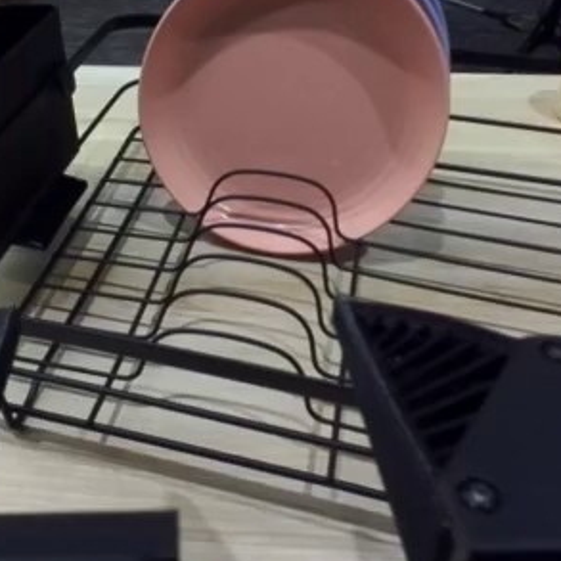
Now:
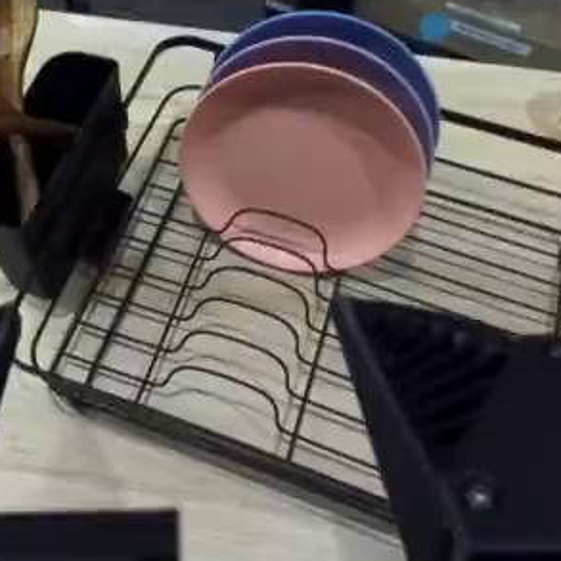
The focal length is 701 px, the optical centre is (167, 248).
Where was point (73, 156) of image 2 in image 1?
out of view
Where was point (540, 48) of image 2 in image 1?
hidden
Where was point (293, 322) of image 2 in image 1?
[299, 308]
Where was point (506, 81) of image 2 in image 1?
[498, 85]
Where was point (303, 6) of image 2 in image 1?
hidden
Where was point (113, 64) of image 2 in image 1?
[52, 8]
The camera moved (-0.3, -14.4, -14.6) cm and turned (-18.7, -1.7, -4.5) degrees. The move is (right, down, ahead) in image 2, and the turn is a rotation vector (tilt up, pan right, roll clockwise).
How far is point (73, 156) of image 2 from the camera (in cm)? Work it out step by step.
In image 1: out of view, so can't triangulate
Depth by eye ≈ 45.4 cm
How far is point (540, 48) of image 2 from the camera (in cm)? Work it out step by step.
In image 1: hidden, so can't triangulate
Depth by eye ≈ 179.6 cm
